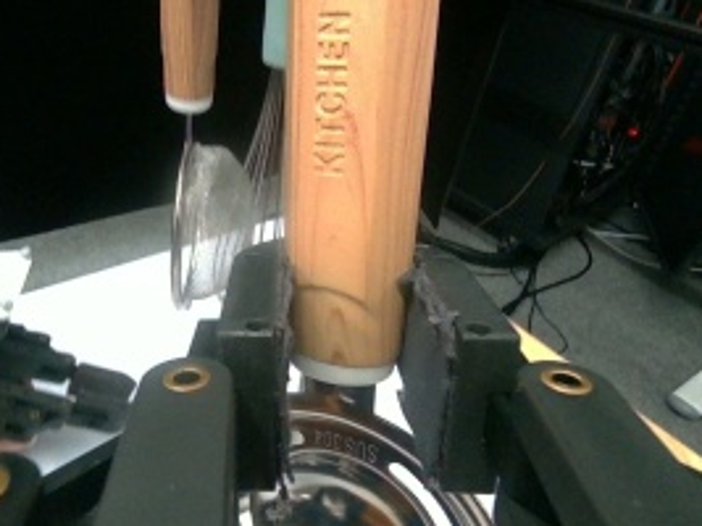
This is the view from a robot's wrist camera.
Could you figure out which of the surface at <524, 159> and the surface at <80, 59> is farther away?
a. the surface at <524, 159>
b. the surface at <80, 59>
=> a.
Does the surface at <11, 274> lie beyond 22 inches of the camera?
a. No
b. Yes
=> a.
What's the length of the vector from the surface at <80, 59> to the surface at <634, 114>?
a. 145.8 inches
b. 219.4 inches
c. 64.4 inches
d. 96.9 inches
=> c.
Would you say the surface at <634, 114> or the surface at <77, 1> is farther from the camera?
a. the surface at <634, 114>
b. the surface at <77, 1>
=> a.
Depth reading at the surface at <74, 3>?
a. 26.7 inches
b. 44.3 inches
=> b.
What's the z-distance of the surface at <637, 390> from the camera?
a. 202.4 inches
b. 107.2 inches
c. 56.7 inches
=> c.
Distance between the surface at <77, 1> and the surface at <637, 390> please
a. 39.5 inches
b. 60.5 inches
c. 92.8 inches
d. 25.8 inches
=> b.
